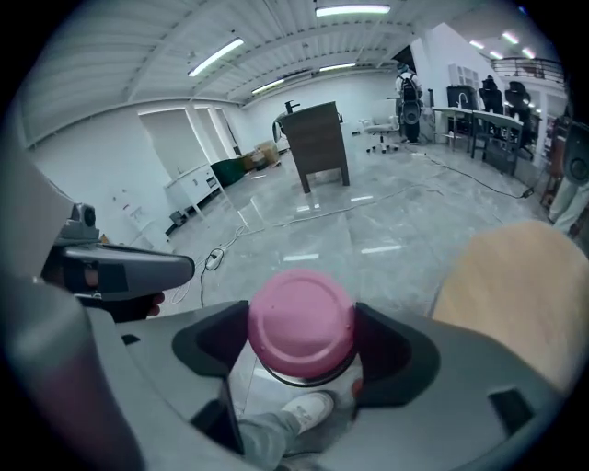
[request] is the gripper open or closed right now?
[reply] closed around an object
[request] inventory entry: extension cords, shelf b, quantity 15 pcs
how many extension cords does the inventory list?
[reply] the inventory lists 15 pcs of extension cords.
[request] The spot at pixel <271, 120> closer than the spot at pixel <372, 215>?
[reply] No.
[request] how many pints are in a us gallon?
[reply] 8 pints
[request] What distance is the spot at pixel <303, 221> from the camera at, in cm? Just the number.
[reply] 101
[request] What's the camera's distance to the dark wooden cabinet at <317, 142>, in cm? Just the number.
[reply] 101
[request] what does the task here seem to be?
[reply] picking up or carrying a pink-topped object
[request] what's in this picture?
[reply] a fisheye view of a big white room with a shiny grey tiled floor, where a gripper in the foreground holds a round object with a pink top and some furniture stands in the background.
